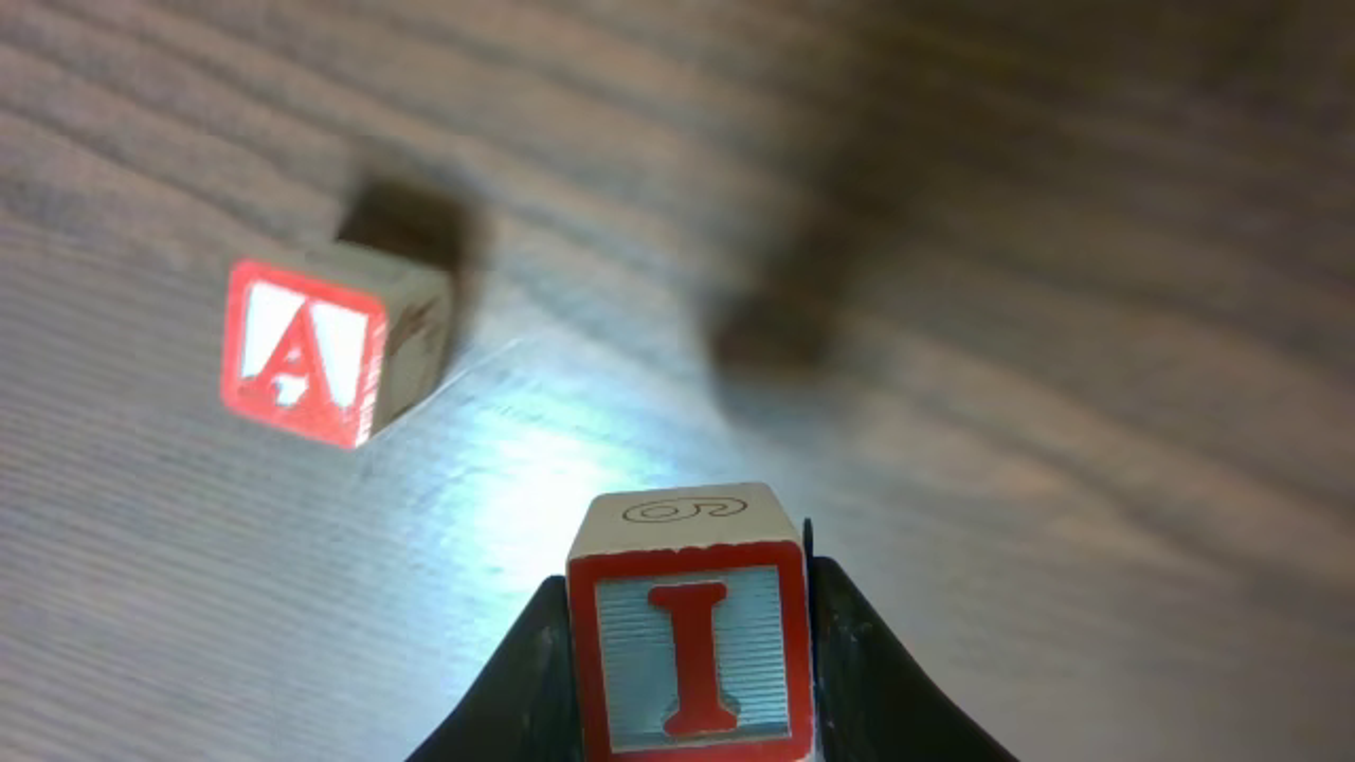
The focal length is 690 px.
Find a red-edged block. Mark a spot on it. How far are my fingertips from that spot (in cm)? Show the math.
Where the fingertips would meet: at (669, 630), depth ≈ 9.5 cm
Red-edged block: at (689, 610), depth ≈ 8.3 cm
Ahead = object depth - fingertip depth = 8.3 - 9.5 = -1.2 cm
Right of the fingertips ≈ 0.2 cm
Down from the fingertips ≈ -0.7 cm
Distance = sqrt(ahead^2 + right^2 + down^2) = sqrt((-1.2)^2 + 0.2^2 + (-0.7)^2) = 1.4 cm
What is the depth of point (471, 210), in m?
0.144
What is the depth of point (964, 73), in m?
0.126
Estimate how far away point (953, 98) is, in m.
0.128
